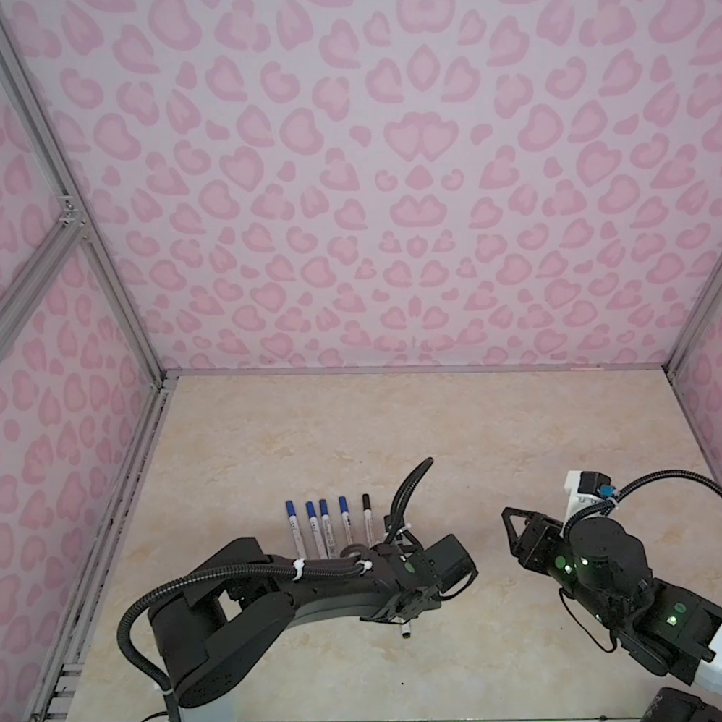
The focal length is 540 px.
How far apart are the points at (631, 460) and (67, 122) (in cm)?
115.7
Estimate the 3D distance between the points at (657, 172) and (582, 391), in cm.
45.6
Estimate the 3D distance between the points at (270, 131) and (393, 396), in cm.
56.3
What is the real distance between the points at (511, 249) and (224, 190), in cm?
53.9
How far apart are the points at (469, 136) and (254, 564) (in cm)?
75.7
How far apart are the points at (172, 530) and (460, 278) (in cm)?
73.3
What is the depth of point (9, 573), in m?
0.81
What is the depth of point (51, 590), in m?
0.90
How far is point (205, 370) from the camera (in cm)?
126.3
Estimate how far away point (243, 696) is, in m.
0.81
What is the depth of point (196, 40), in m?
0.78
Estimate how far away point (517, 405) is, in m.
1.17
